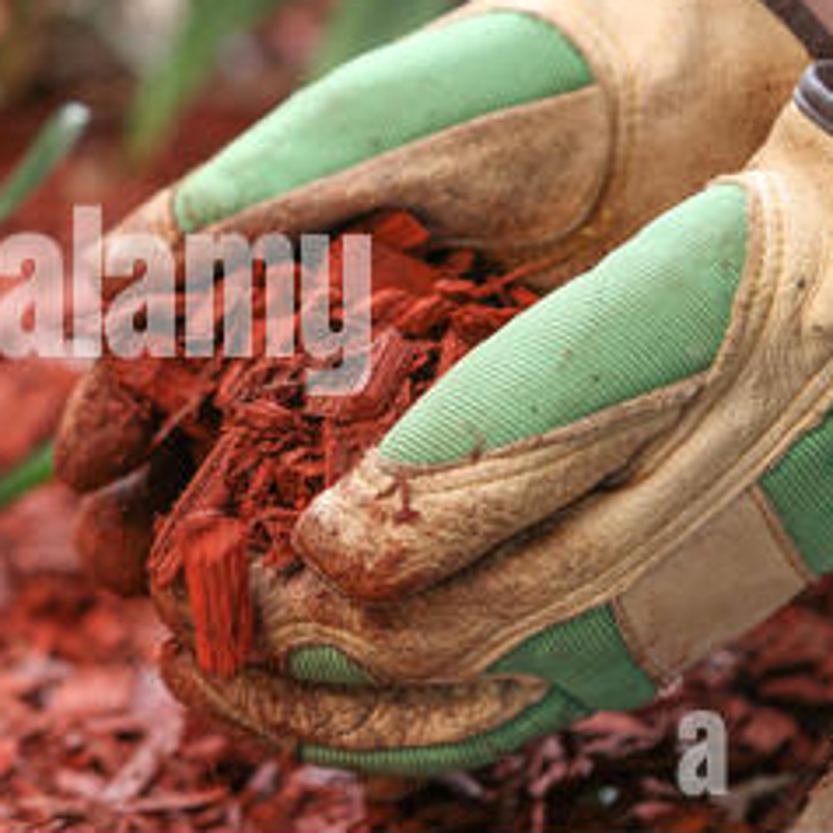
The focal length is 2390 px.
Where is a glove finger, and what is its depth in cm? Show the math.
Pixel: (540, 411)
Opposite edges: (330, 579), (747, 236)
Span in pixels = √((747 − 330)² + (579 − 236)²) = 540 px
Actual span ≈ 11.8 cm
Distance = focal length × actual span ÷ span in pixels = 2390 × 11.8 ÷ 540 = 52.2 cm
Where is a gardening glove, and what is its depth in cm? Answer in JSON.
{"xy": [631, 456], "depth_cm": 53.7}
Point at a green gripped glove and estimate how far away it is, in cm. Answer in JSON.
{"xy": [512, 117], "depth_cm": 59.1}
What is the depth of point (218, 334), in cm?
57.5
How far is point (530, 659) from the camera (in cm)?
55.0
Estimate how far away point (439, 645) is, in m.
0.545
